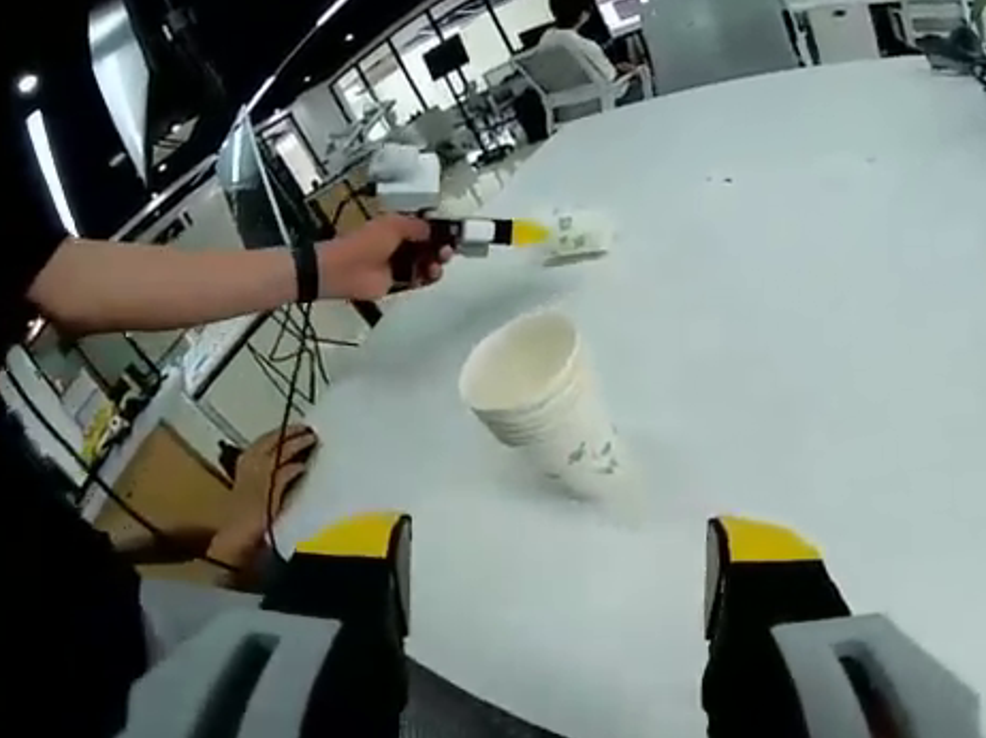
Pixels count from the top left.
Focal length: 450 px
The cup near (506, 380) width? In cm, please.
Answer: approx. 6.1 centimetres
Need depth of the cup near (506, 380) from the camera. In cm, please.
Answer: approx. 26.6 centimetres
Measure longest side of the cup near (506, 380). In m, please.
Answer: approx. 0.111 metres
